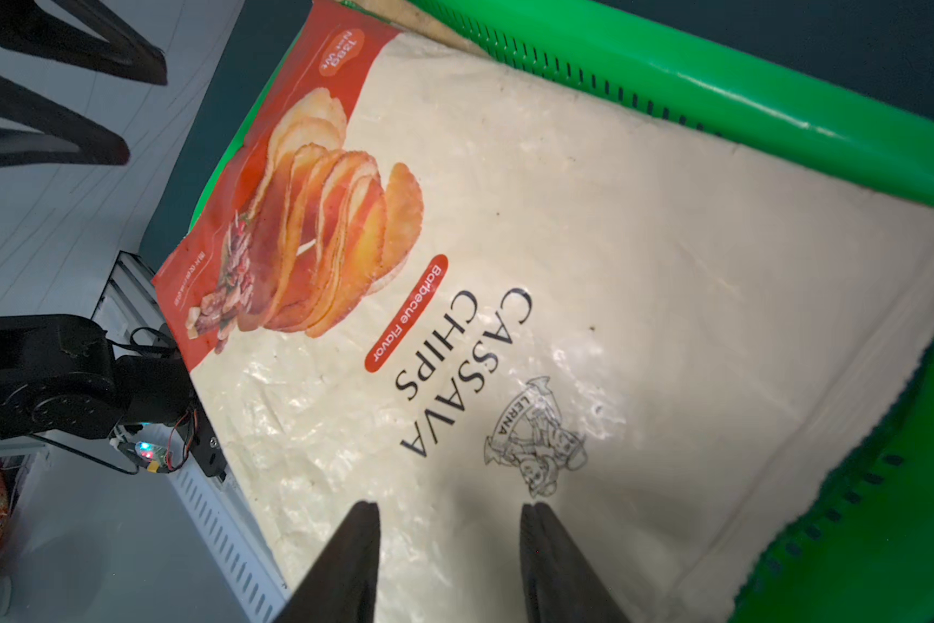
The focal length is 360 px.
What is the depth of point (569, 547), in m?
0.074
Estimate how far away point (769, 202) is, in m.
0.101
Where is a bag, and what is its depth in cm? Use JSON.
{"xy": [500, 294], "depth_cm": 12.7}
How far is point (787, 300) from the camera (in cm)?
9.6
